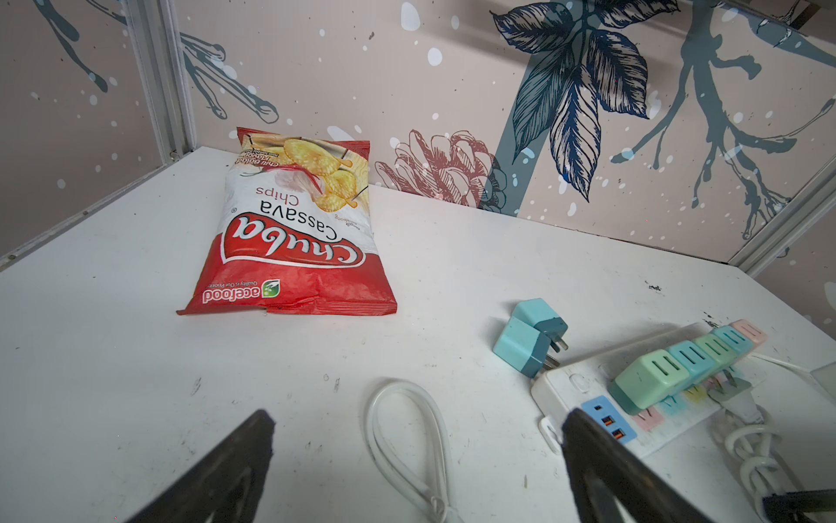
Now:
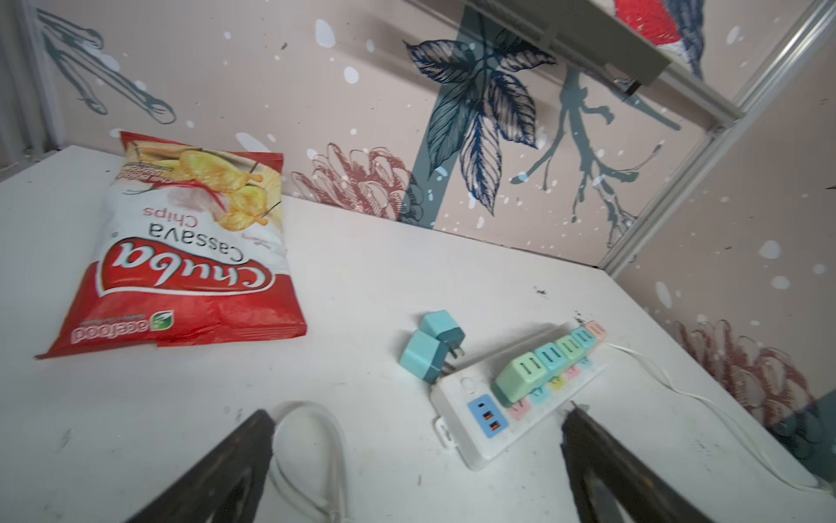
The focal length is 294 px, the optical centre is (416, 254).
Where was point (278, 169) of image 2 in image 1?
[365, 156]
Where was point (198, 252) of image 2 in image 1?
[299, 228]
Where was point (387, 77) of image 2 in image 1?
[472, 54]
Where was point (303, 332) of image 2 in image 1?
[393, 310]
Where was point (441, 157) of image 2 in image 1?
[528, 137]
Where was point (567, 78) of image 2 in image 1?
[692, 26]
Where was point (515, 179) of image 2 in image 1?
[617, 157]
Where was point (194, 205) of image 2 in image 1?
[296, 185]
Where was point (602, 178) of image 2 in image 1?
[739, 150]
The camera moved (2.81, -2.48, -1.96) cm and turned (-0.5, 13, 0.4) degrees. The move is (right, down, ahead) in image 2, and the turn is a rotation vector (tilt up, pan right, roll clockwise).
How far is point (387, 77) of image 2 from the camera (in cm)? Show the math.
Match in image 1: (472, 54)
Lens distortion: small, but non-square pixels can throw off triangulation
Depth by eye ~ 49.6 cm
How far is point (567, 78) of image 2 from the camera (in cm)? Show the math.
Match in image 1: (692, 26)
Lens distortion: small, but non-square pixels can throw off triangulation
Depth by eye ~ 56.3 cm
